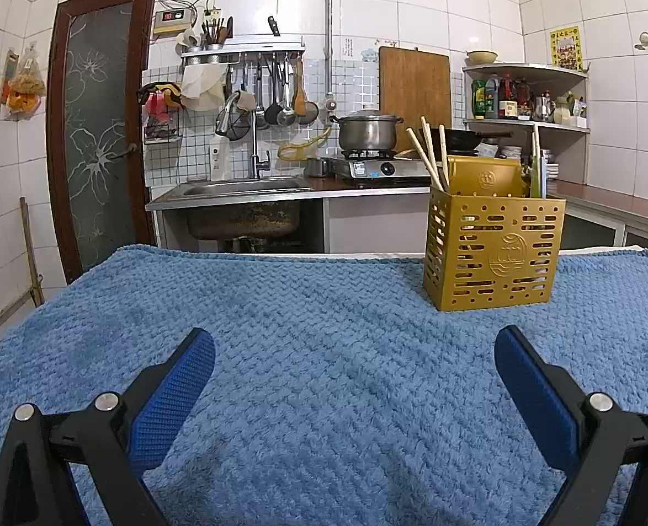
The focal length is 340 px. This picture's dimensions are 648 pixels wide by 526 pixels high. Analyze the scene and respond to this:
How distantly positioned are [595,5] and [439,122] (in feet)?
4.116

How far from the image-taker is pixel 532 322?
315mm

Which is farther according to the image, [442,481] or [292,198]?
[292,198]

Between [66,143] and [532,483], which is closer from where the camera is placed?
[532,483]

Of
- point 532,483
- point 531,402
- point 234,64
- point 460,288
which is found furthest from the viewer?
point 234,64

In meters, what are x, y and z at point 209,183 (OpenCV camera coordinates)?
(-0.519, -0.349, 1.444)

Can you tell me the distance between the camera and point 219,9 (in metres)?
1.298

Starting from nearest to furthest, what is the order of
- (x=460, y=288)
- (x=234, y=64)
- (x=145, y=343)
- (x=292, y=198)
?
1. (x=145, y=343)
2. (x=460, y=288)
3. (x=292, y=198)
4. (x=234, y=64)

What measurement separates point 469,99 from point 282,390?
79.25 inches

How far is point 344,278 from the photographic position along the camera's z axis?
45.1cm

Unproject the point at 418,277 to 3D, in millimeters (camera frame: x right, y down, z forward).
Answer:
(126, 20, 445)

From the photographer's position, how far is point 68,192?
4.816 feet

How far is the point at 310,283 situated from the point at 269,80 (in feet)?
4.446

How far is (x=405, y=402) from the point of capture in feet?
0.764

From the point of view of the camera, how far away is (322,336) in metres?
0.321

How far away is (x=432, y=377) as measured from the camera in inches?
10.16

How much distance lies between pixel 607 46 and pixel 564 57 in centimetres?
33.6

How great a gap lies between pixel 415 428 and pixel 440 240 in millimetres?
212

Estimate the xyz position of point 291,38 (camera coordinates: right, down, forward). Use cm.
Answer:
(-18.6, -110.6, 142.8)

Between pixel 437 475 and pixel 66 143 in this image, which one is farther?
pixel 66 143

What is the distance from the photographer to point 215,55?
1.325 m

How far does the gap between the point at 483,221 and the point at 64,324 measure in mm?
483

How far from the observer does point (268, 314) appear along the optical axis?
36.1cm
